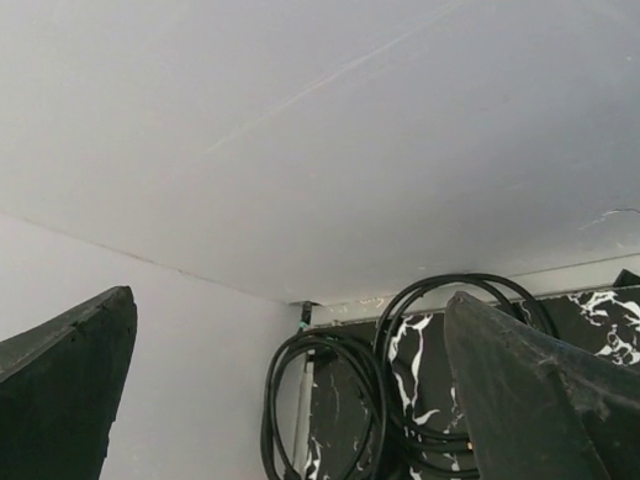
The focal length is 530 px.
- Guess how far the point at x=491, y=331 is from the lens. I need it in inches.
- 4.6 in
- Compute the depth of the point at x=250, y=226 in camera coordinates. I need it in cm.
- 39.2 cm
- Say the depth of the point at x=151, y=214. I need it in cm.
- 38.3 cm
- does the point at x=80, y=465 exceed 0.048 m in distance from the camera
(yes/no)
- yes
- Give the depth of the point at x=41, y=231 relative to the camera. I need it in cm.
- 40.6 cm
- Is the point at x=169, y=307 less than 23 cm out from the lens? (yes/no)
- no
